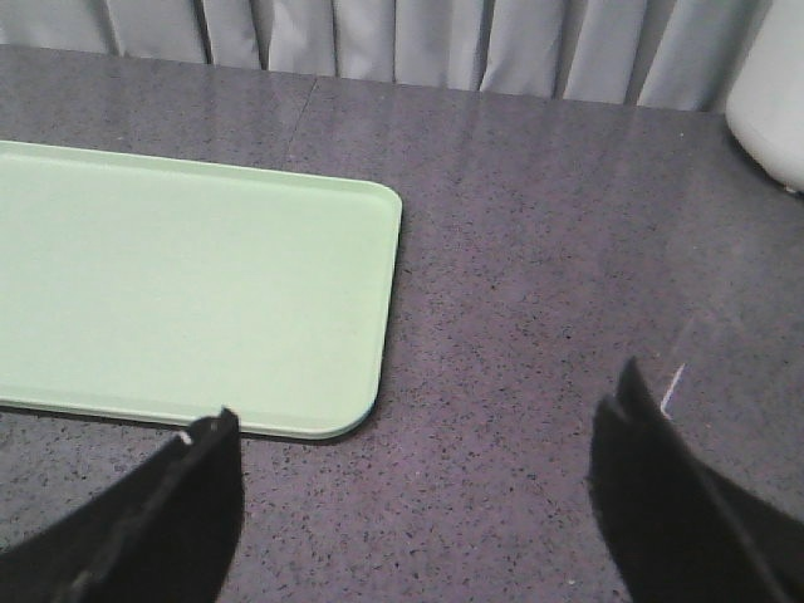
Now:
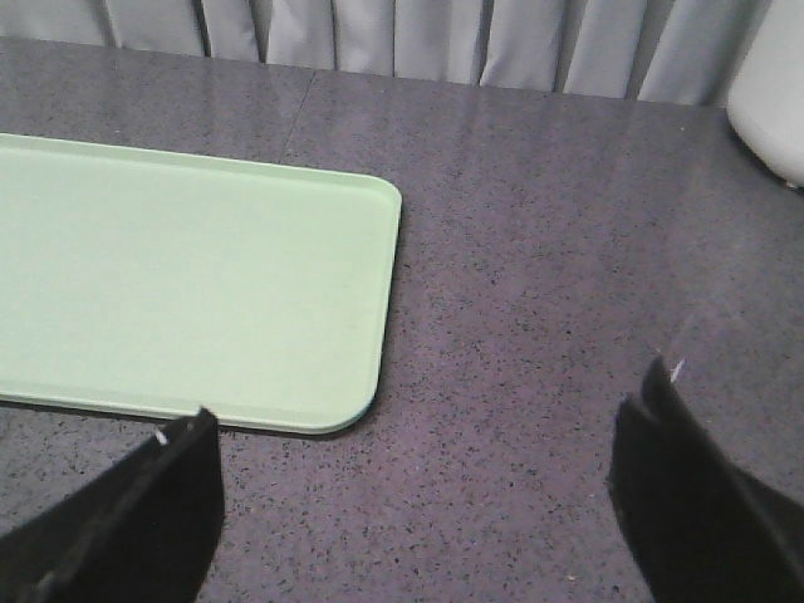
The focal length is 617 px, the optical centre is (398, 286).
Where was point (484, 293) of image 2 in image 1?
[484, 298]
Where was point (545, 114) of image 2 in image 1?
[545, 120]
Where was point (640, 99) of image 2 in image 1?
[639, 105]
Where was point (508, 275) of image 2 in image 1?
[508, 281]
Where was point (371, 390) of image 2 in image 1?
[371, 395]
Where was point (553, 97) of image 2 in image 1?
[553, 103]
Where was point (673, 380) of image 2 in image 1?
[672, 384]
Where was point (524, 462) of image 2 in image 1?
[524, 467]
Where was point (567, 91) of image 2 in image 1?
[566, 96]
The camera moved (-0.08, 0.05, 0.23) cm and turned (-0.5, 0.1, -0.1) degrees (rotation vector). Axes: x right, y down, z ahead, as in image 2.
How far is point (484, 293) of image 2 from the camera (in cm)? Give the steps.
Same point in image 1: (484, 298)
Lens distortion: small
With the camera's turn undone = (484, 298) rotated by (0.5, -0.1, 0.1) degrees = (483, 293)
Parallax in x = 483 - 484 = -1 px, too small to triangulate
Estimated depth: about 44.2 cm
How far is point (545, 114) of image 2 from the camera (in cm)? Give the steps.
Same point in image 1: (545, 120)
Lens distortion: small
With the camera's turn undone = (545, 120) rotated by (0.5, -0.1, 0.1) degrees = (545, 115)
Parallax in y = 115 - 114 = 1 px, too small to triangulate
Estimated depth: about 67.4 cm
